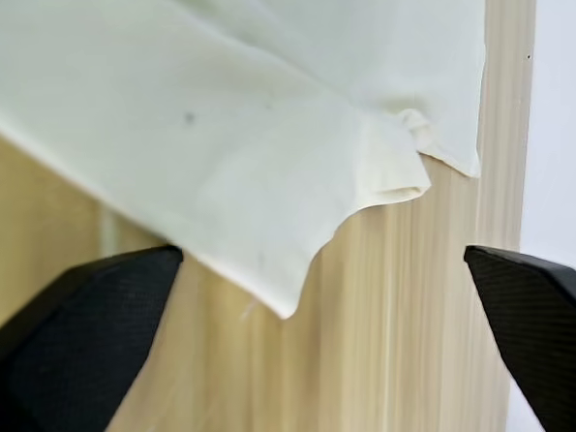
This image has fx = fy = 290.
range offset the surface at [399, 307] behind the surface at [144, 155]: 12 cm
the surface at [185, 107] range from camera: 11 cm
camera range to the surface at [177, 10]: 10 cm
